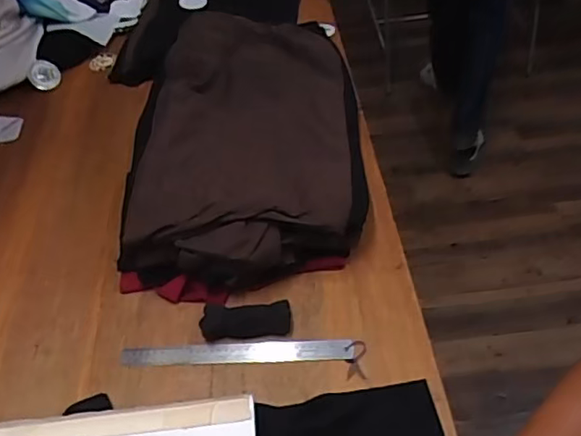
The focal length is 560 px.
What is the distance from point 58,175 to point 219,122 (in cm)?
32.5

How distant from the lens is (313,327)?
81.1 centimetres

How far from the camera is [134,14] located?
135.0 centimetres

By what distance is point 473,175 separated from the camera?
200.9 centimetres

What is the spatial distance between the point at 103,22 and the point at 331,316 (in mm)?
917

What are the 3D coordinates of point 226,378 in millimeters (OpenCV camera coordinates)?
(-87, 218, 774)

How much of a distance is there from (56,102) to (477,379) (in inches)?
49.94

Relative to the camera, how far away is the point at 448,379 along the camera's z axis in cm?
155.5

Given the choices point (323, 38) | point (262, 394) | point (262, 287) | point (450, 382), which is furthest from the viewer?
point (450, 382)

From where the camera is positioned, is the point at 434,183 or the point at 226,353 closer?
the point at 226,353

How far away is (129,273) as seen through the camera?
88.6cm

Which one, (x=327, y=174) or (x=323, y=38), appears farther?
(x=323, y=38)

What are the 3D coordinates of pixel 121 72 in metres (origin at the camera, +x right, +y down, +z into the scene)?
(-0.358, -0.309, 1.198)

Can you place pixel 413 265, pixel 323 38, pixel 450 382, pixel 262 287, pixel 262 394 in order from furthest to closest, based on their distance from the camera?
pixel 413 265, pixel 450 382, pixel 323 38, pixel 262 287, pixel 262 394

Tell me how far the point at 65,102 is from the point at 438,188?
127.6cm

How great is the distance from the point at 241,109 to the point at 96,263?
0.35m

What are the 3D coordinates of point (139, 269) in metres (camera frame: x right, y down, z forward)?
(-0.225, 0.077, 0.844)

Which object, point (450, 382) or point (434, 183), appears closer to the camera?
point (450, 382)

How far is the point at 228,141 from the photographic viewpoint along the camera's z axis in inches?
35.76

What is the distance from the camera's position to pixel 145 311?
0.85m

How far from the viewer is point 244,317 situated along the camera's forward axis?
0.81 meters

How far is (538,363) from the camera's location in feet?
5.16

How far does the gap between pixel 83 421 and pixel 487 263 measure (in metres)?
1.47
